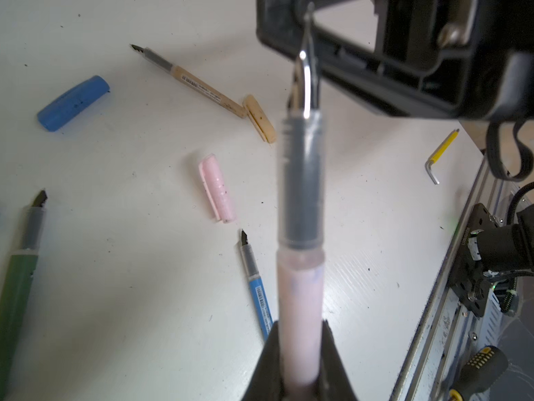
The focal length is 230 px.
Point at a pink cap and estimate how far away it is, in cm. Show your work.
Location: (218, 188)
Edges: (205, 157), (226, 222)
Span in pixels = √((226 − 205)² + (222 − 157)²) = 68 px
True span ≈ 6.0 cm
Depth = focal length × true span ÷ span in pixels = 230 × 6.0 ÷ 68 = 20.3 cm
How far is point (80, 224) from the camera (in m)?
0.171
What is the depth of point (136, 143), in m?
0.205
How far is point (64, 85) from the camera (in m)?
0.194
